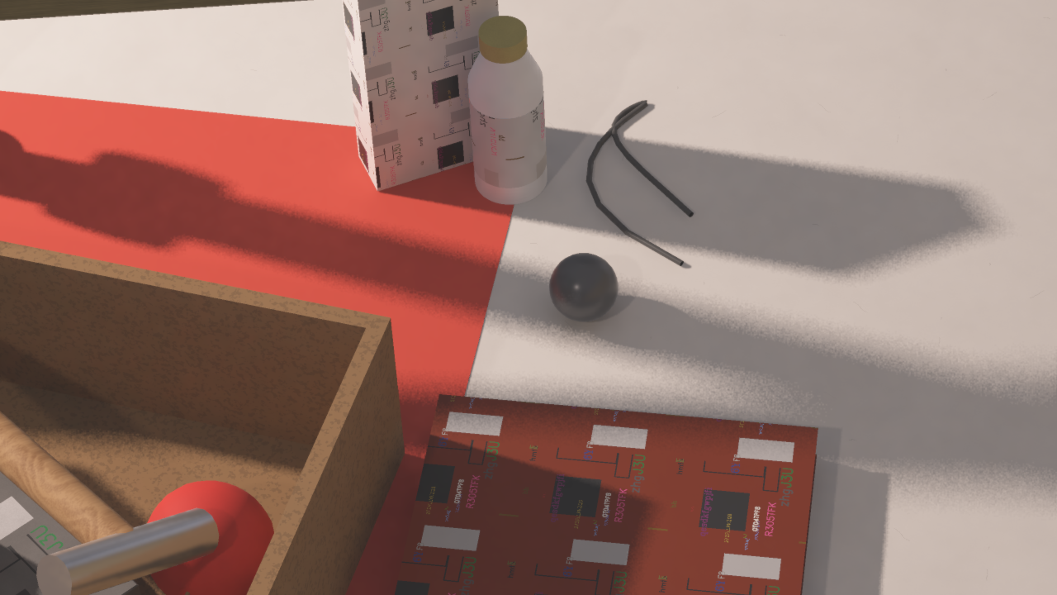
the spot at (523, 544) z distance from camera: 169 centimetres
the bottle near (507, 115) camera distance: 185 centimetres
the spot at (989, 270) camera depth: 186 centimetres
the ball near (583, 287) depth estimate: 181 centimetres
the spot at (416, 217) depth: 191 centimetres
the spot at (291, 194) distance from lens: 193 centimetres
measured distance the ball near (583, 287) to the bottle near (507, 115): 13 centimetres
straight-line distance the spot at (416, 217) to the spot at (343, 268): 6 centimetres
